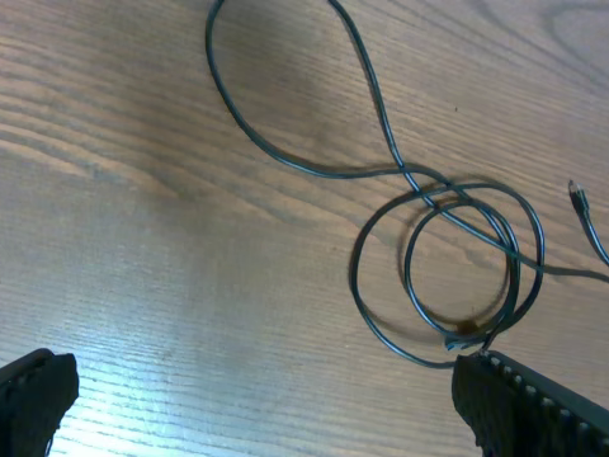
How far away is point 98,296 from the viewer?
264mm

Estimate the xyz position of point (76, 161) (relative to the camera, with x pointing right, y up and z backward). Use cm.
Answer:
(-15.4, 4.5, -26.6)

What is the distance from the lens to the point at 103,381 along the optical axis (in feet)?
0.858

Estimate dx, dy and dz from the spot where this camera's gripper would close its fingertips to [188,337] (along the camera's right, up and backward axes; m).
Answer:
(-0.072, -0.042, -0.187)

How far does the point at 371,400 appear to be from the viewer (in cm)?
32.3

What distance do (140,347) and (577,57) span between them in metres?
0.469

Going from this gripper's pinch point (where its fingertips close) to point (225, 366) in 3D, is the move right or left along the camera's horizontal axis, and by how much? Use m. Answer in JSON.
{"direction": "left", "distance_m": 0.047}

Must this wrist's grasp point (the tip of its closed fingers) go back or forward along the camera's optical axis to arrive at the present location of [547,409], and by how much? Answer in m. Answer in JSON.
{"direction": "back", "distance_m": 0.021}

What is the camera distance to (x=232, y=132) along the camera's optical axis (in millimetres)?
302

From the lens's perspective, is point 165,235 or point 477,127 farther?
point 477,127

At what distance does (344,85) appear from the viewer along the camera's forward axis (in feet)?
1.098

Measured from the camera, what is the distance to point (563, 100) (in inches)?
16.05

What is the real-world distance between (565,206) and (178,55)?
0.362 metres

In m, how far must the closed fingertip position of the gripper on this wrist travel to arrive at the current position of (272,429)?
0.231

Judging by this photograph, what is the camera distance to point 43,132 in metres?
0.260

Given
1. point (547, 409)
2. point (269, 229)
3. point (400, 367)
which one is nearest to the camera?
point (547, 409)

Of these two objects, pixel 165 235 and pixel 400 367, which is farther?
pixel 400 367

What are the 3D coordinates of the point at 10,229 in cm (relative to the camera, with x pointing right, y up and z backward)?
(-19.0, 0.0, -25.0)

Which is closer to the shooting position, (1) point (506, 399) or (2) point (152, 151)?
(1) point (506, 399)

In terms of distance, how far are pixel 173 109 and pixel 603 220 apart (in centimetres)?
40.2

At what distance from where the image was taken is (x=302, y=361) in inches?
12.09

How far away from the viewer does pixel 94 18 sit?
10.86 inches

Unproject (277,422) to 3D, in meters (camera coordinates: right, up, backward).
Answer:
(-0.020, -0.141, -0.298)

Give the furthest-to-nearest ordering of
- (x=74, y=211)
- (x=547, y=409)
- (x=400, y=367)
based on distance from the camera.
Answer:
(x=400, y=367) > (x=74, y=211) > (x=547, y=409)

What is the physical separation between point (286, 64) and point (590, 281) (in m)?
0.338

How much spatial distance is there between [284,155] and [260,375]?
0.163m

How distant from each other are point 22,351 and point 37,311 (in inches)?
1.03
